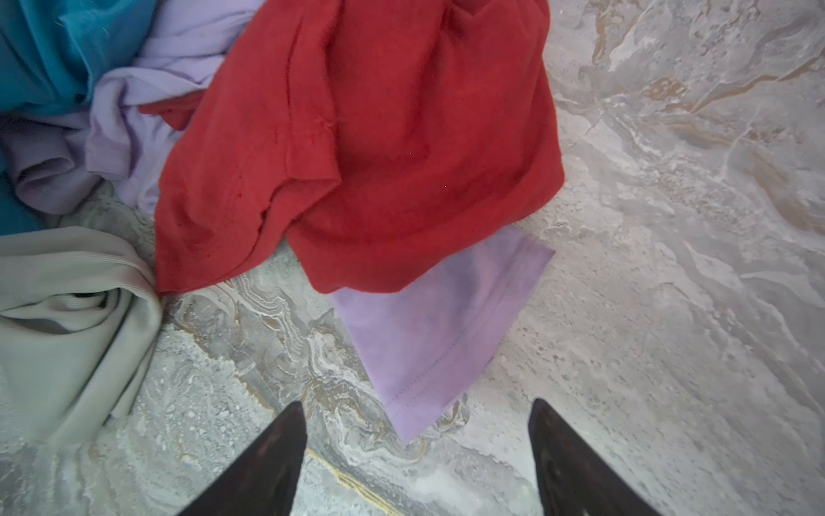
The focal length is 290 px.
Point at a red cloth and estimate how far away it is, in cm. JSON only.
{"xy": [371, 138], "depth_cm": 11.8}
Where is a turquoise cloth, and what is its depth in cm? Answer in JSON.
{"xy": [87, 27], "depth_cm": 17.7}
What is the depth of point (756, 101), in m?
0.18
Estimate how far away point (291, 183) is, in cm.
11.0
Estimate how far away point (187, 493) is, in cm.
16.8
